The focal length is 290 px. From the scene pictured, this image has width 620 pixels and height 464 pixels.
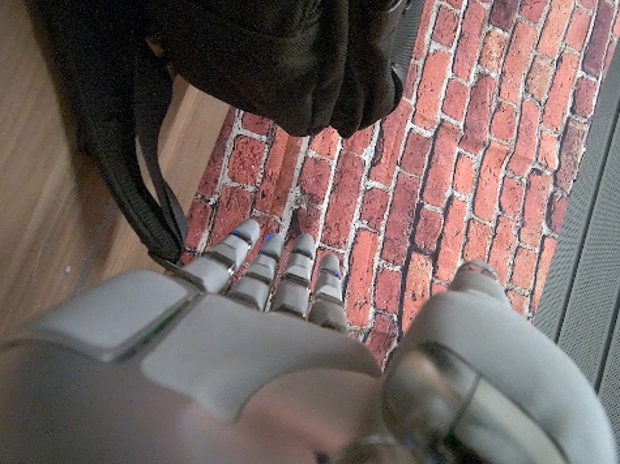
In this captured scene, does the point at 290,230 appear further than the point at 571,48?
No

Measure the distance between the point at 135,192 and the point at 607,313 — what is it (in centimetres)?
164.5

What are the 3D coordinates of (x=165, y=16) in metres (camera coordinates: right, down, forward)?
(-0.084, -0.116, 0.180)

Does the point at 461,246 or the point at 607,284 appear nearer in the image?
the point at 461,246

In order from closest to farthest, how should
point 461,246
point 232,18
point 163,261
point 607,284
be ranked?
point 232,18 < point 163,261 < point 461,246 < point 607,284

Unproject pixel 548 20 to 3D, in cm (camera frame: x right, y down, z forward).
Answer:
(58.9, -48.1, 69.8)

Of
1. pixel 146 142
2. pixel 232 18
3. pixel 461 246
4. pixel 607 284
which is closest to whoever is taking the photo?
pixel 232 18

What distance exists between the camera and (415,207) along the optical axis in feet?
2.074

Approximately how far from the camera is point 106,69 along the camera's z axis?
20.0 centimetres

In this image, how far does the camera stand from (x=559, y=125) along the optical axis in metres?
0.703

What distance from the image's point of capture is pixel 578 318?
3.883ft

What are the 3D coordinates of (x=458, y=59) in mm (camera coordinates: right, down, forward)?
(349, -372, 671)

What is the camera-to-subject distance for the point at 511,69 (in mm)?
691

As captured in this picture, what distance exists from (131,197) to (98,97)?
0.239 feet

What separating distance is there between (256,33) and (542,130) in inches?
32.53

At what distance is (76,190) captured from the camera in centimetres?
23.5

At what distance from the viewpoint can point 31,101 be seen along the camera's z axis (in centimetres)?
17.4

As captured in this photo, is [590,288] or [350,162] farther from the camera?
[590,288]

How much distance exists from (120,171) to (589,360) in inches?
64.65

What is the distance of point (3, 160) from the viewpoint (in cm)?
16.9

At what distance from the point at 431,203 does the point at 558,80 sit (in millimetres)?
458

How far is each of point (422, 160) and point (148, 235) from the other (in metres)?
0.566

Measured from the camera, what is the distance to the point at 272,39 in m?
0.152
